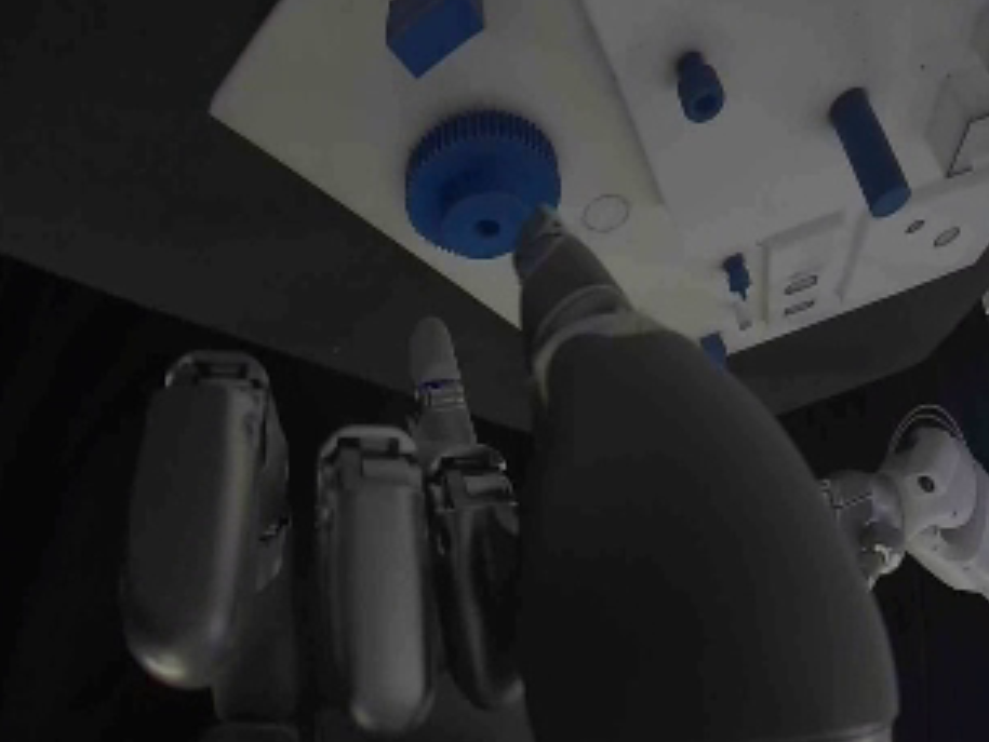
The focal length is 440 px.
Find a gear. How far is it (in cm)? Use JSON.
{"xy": [468, 176], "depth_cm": 14.4}
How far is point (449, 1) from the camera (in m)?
0.081
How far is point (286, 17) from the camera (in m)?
0.093
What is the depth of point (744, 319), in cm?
29.1
